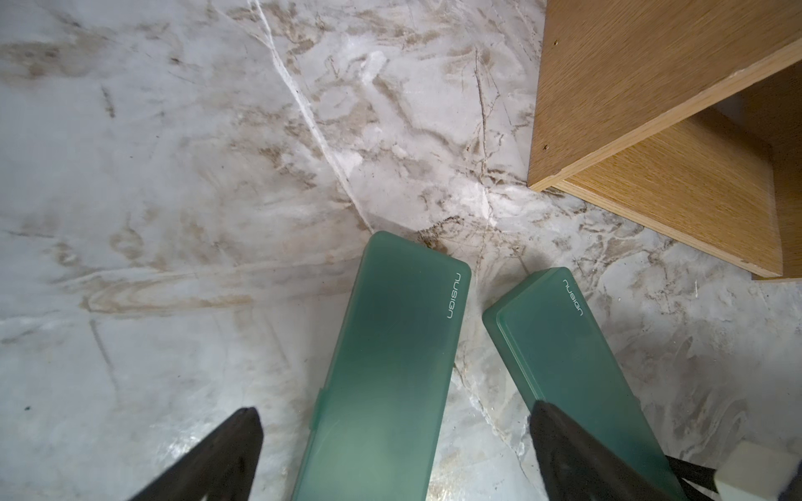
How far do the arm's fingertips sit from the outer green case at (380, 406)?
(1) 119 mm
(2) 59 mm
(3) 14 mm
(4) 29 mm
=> (2) 59 mm
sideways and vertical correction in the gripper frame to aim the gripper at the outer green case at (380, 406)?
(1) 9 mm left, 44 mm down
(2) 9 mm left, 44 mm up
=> (1) 9 mm left, 44 mm down
